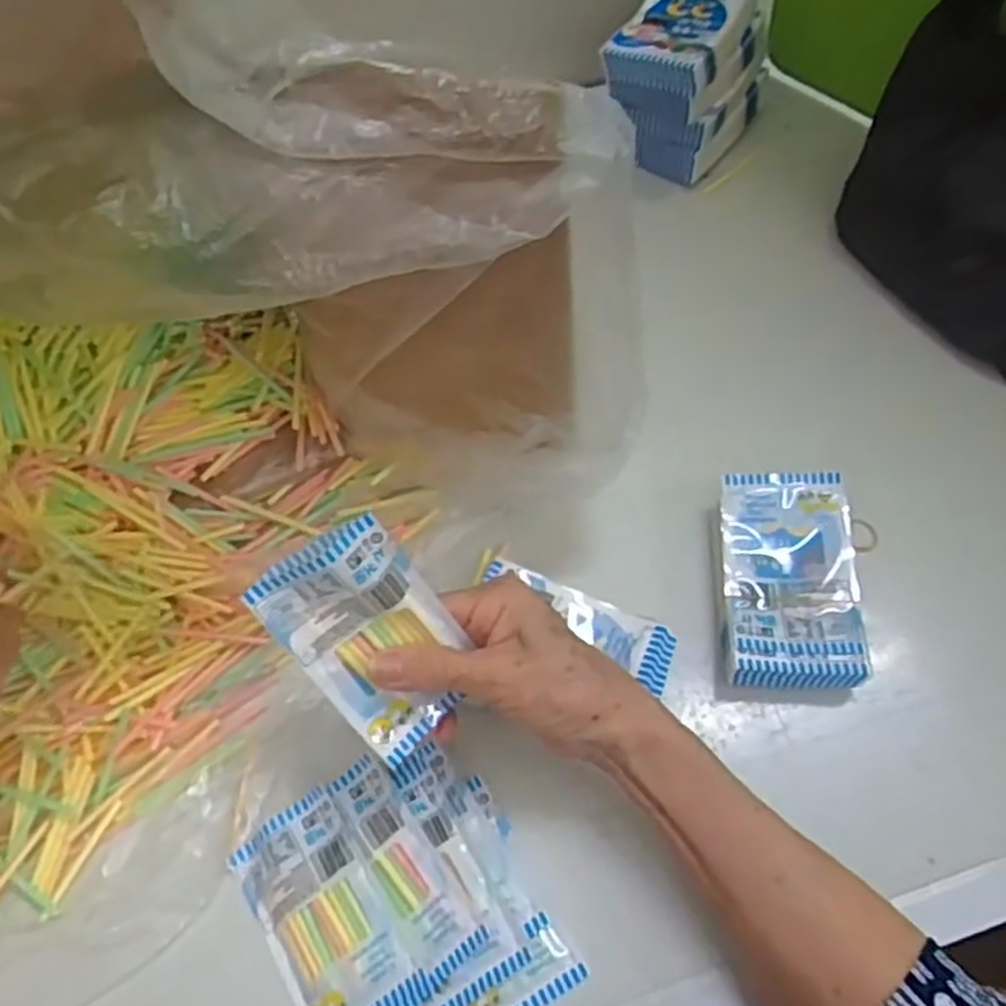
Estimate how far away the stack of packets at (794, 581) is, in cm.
46.3
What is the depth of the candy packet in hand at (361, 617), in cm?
36.8
